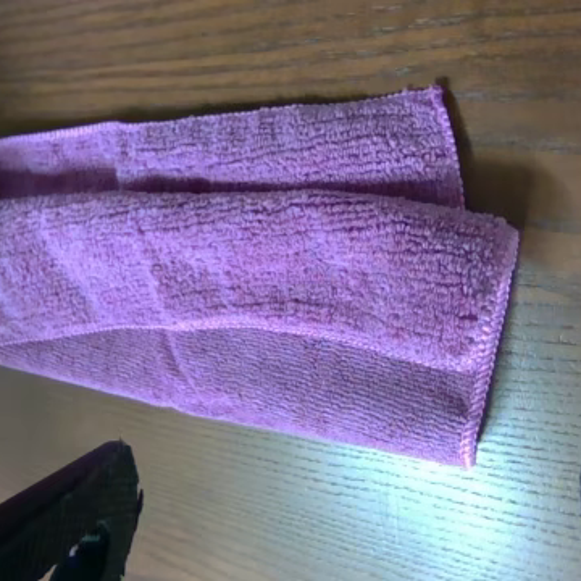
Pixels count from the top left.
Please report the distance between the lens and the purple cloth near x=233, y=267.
19.6 centimetres
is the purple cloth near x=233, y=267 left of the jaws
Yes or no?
yes
